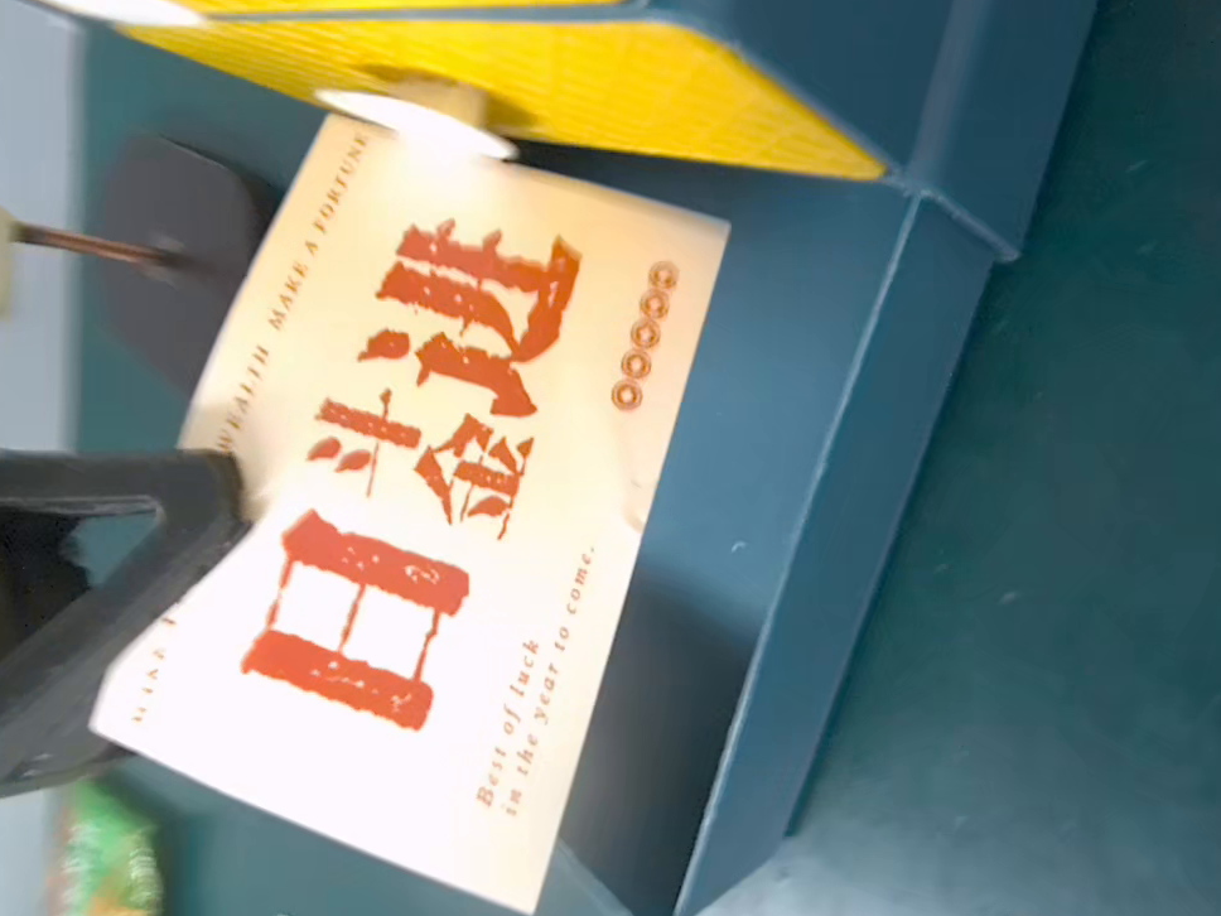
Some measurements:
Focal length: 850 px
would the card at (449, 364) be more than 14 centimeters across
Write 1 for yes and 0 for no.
0
